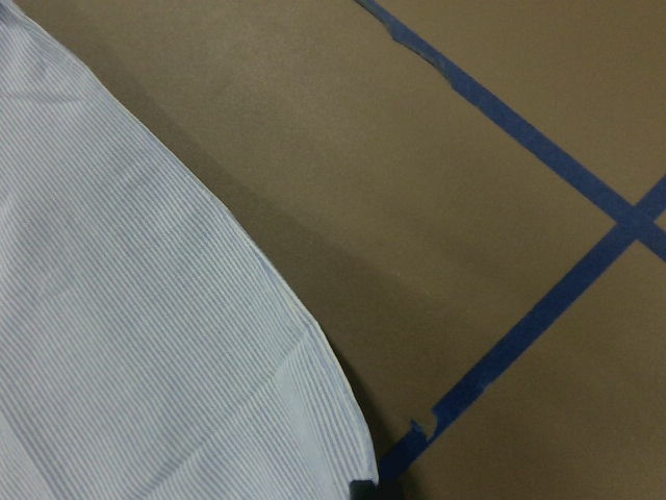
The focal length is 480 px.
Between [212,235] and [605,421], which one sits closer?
[605,421]

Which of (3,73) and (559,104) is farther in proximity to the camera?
(3,73)

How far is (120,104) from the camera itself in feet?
0.87

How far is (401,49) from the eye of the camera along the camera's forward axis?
24.2 centimetres

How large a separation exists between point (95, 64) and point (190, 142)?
0.273ft

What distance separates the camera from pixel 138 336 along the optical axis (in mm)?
229

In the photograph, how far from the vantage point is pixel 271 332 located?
217mm

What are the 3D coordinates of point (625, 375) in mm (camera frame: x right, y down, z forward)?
(118, 51, 194)

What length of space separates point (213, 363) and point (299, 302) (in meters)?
0.05

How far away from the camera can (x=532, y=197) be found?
215mm

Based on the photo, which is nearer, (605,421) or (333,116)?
(605,421)

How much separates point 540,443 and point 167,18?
288mm

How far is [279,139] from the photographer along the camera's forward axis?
0.805ft

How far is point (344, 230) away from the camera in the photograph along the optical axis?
9.02 inches

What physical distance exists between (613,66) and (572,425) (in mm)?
160

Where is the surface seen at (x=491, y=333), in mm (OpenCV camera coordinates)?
(68, 37, 207)

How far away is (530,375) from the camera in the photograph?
0.20 meters

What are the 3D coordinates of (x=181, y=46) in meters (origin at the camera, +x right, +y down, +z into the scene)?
(-0.085, -0.113, 0.268)

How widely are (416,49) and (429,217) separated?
3.41 inches

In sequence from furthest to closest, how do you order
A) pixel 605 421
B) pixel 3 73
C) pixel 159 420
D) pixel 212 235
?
1. pixel 3 73
2. pixel 212 235
3. pixel 159 420
4. pixel 605 421

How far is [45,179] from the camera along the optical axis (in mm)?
259

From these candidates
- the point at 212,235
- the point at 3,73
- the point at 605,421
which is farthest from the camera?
the point at 3,73

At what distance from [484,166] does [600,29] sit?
84mm
